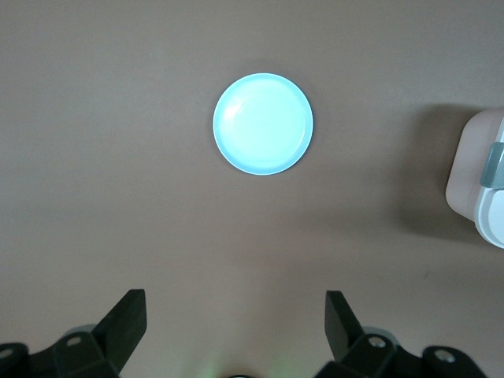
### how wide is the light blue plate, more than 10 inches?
Nope.

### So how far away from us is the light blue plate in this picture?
Roughly 22.6 inches.

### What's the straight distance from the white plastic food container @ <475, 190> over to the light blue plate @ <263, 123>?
Roughly 14.4 inches.

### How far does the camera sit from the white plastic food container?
Roughly 18.6 inches.

